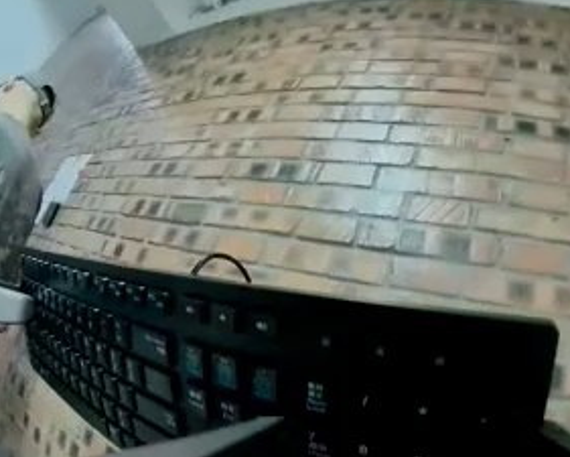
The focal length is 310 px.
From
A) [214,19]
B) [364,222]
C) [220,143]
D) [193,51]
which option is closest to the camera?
[364,222]

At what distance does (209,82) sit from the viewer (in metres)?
1.07

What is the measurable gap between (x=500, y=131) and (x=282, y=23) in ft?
3.13

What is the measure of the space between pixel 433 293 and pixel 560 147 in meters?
0.40

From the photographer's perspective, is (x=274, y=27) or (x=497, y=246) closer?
(x=497, y=246)

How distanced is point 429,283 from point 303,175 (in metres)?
0.34

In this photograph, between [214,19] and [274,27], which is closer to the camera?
[274,27]

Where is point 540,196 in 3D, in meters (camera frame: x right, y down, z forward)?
(0.416, -0.071, 0.396)

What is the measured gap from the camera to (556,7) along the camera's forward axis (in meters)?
0.64

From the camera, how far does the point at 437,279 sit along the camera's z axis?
0.42m

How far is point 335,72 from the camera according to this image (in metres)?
0.80

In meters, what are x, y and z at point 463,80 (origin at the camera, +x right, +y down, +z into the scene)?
(0.380, -0.364, 0.606)

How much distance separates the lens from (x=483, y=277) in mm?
382

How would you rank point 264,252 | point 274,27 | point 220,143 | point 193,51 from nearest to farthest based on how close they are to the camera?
point 264,252 < point 220,143 < point 274,27 < point 193,51

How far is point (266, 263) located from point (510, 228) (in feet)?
1.41

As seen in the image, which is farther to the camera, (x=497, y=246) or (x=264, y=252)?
(x=264, y=252)

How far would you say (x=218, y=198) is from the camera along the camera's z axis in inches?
28.70

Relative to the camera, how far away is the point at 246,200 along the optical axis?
0.68m

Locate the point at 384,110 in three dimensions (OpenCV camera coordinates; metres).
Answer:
(0.202, -0.267, 0.649)

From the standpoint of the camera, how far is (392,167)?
0.56m

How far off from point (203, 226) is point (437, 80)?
2.029ft

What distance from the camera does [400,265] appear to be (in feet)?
1.50

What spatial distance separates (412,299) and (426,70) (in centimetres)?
58.1
